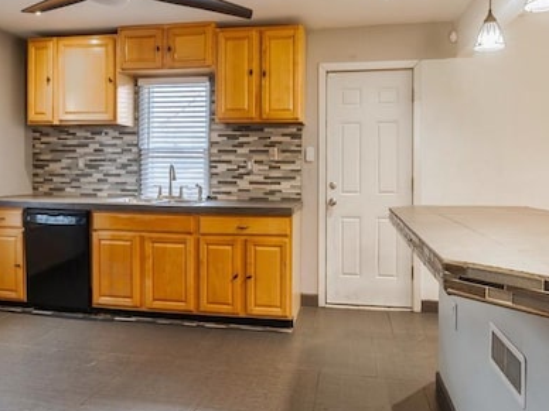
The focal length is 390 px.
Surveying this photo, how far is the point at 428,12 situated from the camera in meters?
2.89

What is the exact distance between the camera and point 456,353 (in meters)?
1.68

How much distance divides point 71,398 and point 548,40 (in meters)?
3.97

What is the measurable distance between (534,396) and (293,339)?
1.93m

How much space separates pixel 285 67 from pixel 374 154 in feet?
3.40

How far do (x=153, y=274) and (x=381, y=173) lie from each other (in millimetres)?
2029

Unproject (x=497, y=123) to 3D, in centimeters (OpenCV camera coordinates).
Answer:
(181, -66, 296)

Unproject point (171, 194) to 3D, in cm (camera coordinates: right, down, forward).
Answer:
(-90, -10, 358)

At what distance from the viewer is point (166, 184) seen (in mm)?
3709

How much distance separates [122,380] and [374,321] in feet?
5.96

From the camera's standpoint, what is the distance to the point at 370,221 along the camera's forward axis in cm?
330

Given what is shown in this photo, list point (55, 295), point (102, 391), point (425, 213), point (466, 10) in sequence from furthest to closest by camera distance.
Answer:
point (55, 295), point (466, 10), point (102, 391), point (425, 213)

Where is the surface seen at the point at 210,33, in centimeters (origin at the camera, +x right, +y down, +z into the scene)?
(-50, -140, 319)

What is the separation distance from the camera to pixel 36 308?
136 inches

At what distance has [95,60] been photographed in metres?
3.49

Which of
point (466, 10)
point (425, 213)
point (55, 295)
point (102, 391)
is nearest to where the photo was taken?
point (425, 213)

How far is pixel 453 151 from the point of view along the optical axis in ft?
10.1

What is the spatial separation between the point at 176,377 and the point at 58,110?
261 cm

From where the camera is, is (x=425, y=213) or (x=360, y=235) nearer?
(x=425, y=213)

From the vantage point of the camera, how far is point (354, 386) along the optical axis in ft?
6.99

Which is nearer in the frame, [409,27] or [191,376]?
[191,376]

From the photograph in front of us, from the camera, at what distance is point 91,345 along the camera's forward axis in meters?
2.77
